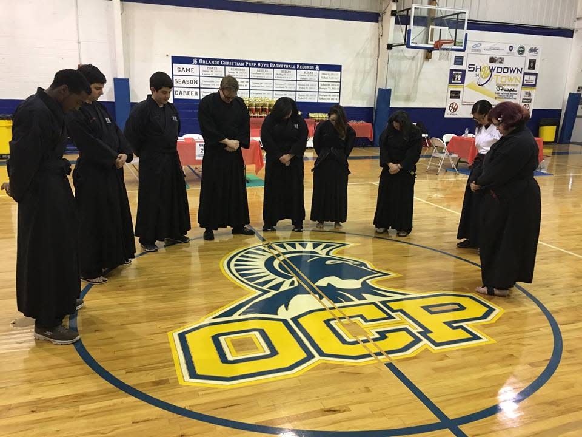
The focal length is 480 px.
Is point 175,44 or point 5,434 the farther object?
point 175,44

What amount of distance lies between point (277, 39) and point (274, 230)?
8.31m

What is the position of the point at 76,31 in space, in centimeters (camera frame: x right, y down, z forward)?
(-478, -417, 1072)

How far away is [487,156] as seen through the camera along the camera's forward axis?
3.87m

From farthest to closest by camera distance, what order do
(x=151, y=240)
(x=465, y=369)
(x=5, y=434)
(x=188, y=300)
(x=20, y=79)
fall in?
(x=20, y=79), (x=151, y=240), (x=188, y=300), (x=465, y=369), (x=5, y=434)

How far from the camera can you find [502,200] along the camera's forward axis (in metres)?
3.72

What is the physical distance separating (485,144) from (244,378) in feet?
11.3

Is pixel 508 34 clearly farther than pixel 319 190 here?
Yes

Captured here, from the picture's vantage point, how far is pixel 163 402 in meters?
2.47

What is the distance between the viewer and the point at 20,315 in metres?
3.38

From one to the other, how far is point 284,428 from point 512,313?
7.17 feet

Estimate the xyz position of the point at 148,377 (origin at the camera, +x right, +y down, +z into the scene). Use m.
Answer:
(-0.80, 0.89, 2.68)

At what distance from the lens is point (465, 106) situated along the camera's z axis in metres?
14.7

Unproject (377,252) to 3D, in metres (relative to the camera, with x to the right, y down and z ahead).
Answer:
(0.90, 0.35, 4.96)

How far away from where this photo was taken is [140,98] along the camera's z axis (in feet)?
38.0

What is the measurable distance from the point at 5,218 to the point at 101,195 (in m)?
2.79

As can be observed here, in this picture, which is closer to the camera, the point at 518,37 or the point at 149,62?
the point at 149,62

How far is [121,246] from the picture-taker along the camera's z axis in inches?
160

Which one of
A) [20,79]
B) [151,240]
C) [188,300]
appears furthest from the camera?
[20,79]

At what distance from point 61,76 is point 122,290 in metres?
1.76

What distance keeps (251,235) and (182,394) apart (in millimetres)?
2920

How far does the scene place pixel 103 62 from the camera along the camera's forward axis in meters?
11.1

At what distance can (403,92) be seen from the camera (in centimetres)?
1382
